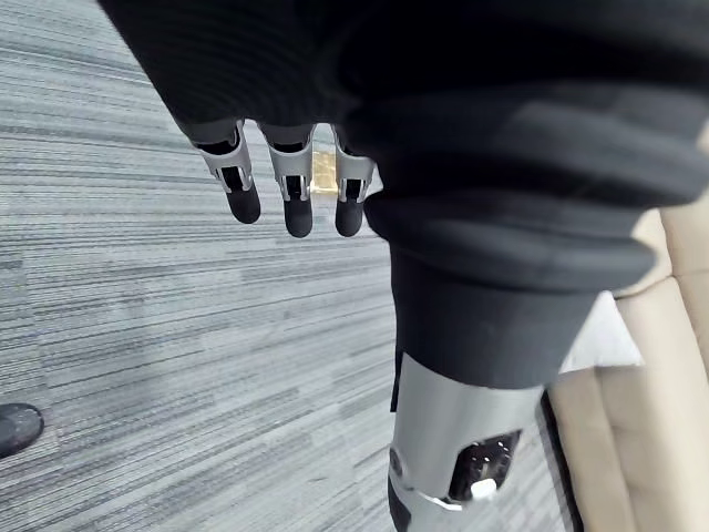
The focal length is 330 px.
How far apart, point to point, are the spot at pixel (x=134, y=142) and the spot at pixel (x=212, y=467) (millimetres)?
582 mm
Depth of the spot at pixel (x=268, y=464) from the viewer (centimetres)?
62.2 cm
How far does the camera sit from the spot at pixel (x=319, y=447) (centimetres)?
68.5 cm
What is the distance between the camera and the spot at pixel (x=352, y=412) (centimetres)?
74.3 cm
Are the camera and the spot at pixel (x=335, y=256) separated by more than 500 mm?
Yes
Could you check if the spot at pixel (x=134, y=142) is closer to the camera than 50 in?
Yes
